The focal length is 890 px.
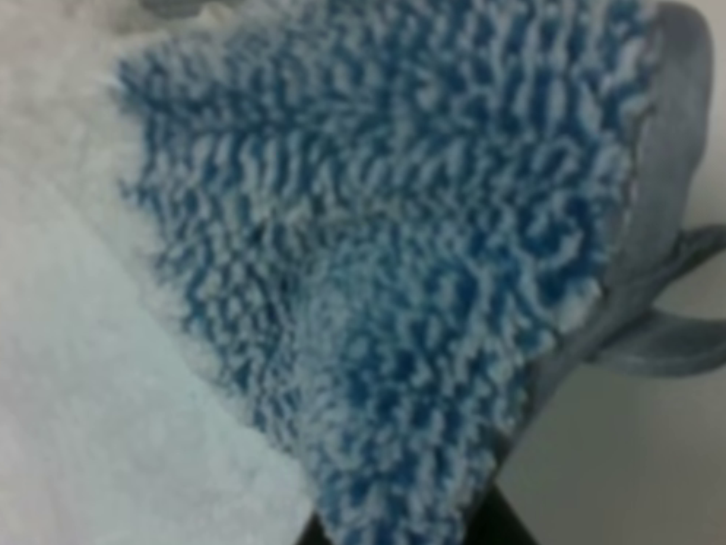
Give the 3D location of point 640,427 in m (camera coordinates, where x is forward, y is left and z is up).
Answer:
(0.255, -0.080, -0.045)

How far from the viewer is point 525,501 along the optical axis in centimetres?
25.4

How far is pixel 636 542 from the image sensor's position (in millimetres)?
259

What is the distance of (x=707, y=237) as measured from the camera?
0.24 meters

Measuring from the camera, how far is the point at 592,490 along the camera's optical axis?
0.26 m

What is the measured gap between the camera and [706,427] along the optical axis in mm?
257

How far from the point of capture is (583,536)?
0.842ft

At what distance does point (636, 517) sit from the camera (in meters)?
0.26

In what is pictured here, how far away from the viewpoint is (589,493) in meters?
0.26

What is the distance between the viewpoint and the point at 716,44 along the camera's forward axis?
0.24 meters
